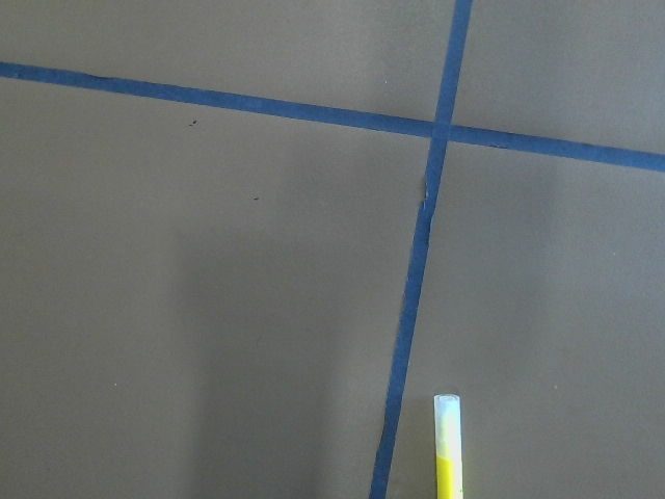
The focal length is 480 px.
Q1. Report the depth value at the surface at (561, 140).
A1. 29.7 centimetres.

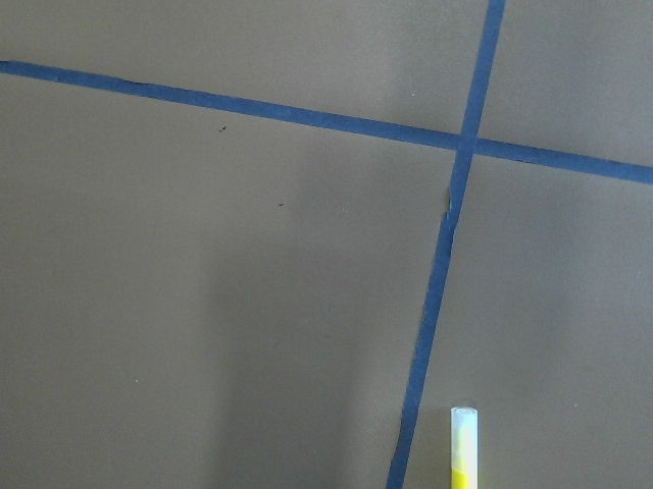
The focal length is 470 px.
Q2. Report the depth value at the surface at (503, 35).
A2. 29.8 centimetres.

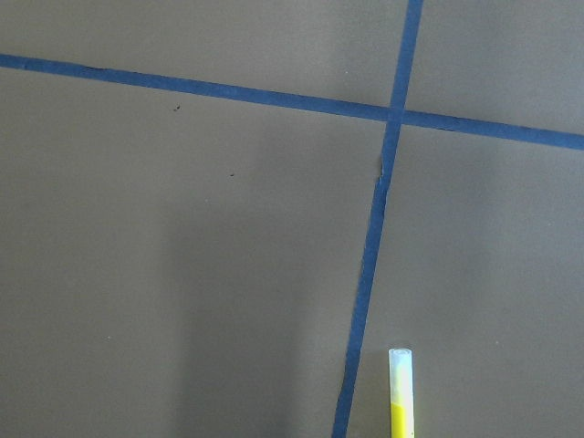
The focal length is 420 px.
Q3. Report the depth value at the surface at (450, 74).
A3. 29.8 centimetres.

